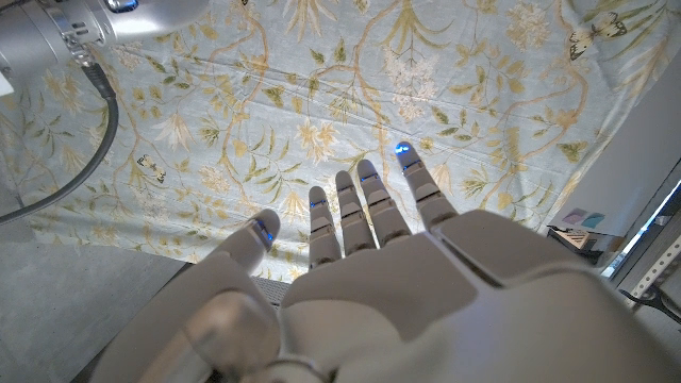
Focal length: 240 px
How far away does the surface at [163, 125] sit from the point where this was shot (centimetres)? The surface at [163, 125] has a depth from the camera of 62.9 cm.
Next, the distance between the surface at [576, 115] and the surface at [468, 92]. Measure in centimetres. Between the surface at [576, 115] and the surface at [468, 92], the distance is 22.9 cm.
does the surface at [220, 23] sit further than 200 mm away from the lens yes
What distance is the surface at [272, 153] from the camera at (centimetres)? Relative to the camera, the surface at [272, 153] sits at a depth of 62.1 cm.
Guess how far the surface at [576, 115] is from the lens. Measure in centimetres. The surface at [576, 115] sits 50.5 cm from the camera.
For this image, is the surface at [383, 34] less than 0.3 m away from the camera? no
